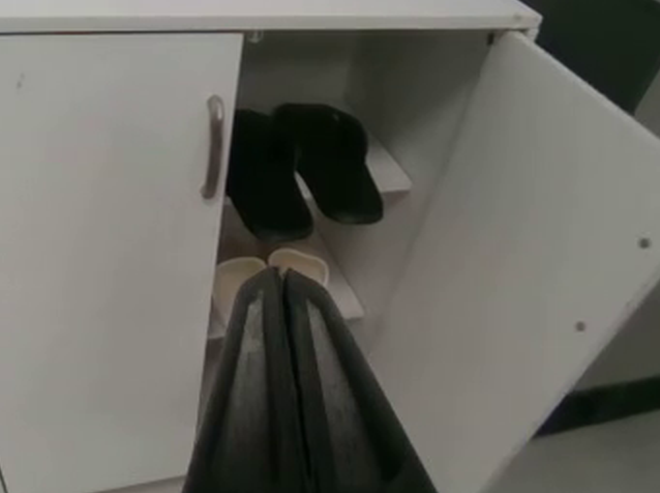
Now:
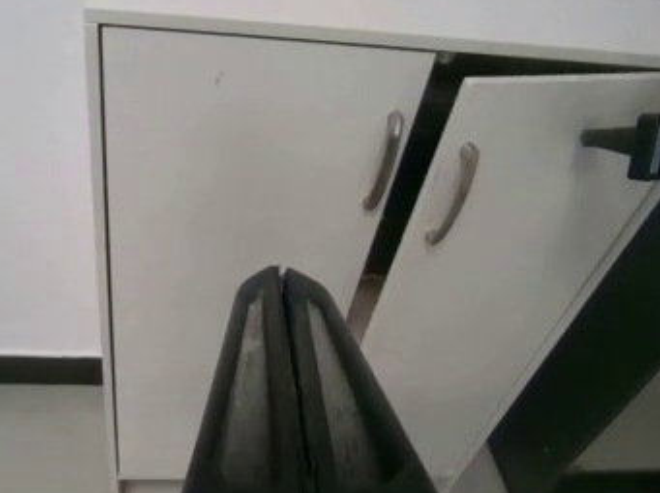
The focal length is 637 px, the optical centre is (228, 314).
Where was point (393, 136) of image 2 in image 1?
[217, 120]
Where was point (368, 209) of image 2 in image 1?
[207, 197]
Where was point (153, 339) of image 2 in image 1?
[13, 359]
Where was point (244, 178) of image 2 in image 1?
[72, 182]
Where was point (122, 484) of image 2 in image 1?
out of view
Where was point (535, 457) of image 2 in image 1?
hidden
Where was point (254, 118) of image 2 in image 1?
[68, 119]
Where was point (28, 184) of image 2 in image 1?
out of view
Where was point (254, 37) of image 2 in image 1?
[48, 33]
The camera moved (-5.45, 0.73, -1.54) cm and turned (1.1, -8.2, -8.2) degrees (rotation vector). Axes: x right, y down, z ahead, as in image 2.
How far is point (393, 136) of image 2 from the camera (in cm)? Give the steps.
Match in image 1: (217, 120)
Lens distortion: small
Corrected for the turn = (217, 120) rotated by (-1.1, 8.2, 8.2) degrees = (335, 138)
Parallax in x = 335 - 393 = -58 px
Pixels from centre = 335 - 228 = 107 px
Depth = (focal length · move right - pixels from centre · move ahead) / parallax = (637 · (-5.45) - 107 · (-1.54)) / (-58) = (-3471.65 - (-164.78)) / (-58) = -3306.87 / (-58) = 57.0 cm
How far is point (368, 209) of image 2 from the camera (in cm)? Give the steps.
Match in image 1: (207, 197)
Lens distortion: small
Corrected for the turn = (207, 197) rotated by (-1.1, 8.2, 8.2) degrees = (314, 214)
Parallax in x = 314 - 368 = -54 px
Pixels from centre = 314 - 228 = 86 px
Depth = (focal length · move right - pixels from centre · move ahead) / parallax = (637 · (-5.45) - 86 · (-1.54)) / (-54) = (-3471.65 - (-132.44)) / (-54) = -3339.21 / (-54) = 61.8 cm
